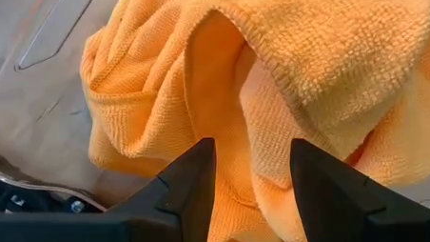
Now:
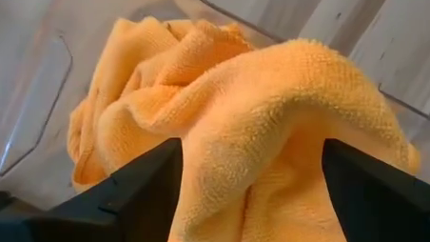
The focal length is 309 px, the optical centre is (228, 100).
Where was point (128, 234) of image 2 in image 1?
on the gripper
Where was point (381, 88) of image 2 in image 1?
hidden
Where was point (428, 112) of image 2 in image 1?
hidden
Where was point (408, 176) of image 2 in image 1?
on the gripper
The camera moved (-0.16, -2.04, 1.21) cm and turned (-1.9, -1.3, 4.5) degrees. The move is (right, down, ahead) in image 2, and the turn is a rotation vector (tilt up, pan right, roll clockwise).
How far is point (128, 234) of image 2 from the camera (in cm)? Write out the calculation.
Match in image 1: it moves with the camera, so can't triangulate
Depth ≈ 6.0 cm
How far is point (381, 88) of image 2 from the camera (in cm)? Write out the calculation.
Match in image 1: hidden, so can't triangulate
Depth ≈ 25.5 cm
